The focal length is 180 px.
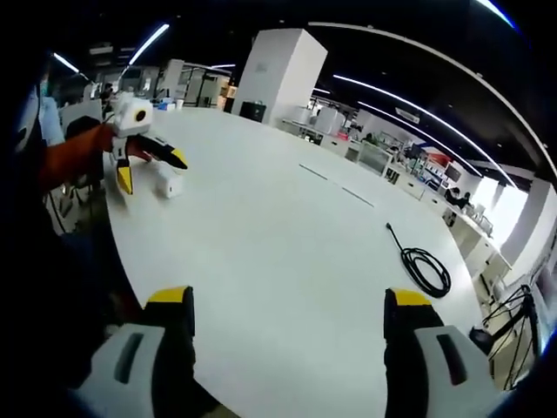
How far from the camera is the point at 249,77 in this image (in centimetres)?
252.3

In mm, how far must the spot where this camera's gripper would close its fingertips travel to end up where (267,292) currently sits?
76

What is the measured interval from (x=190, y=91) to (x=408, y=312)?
7.647m

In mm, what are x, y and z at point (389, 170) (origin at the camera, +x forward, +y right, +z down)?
(2061, 1294, -495)

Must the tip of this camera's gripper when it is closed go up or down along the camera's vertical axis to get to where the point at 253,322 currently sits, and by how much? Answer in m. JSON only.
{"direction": "down", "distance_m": 0.054}

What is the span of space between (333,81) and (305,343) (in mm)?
6328

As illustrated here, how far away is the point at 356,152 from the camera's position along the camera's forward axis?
222.9 centimetres

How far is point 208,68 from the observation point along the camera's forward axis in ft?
15.480

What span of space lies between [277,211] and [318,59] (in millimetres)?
3561

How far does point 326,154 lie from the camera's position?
38.99 inches

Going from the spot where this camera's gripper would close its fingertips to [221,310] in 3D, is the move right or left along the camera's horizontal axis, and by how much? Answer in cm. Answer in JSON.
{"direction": "left", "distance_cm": 7.6}

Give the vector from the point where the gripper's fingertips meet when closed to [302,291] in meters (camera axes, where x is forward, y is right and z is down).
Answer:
(0.072, 0.005, 0.042)

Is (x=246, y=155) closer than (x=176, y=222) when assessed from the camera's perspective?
No

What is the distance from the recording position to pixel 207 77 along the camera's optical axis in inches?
190.74

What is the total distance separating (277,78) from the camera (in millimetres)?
2326

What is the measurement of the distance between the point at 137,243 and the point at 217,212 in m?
0.136

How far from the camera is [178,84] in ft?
15.229

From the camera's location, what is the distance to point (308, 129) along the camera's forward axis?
2.448 metres

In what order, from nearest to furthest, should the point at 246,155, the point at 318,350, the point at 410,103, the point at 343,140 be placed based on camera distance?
the point at 318,350 < the point at 246,155 < the point at 343,140 < the point at 410,103

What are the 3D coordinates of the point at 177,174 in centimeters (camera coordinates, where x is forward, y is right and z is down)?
(26.1, -18.7, -5.7)

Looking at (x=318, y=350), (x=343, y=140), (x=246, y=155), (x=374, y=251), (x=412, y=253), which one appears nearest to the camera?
(x=318, y=350)

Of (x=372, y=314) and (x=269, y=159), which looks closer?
(x=372, y=314)

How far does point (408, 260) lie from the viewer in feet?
1.015

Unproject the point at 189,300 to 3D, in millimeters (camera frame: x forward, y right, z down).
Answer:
(81, -55, 51)

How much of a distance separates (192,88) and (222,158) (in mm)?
7167

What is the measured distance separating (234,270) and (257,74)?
327.7cm
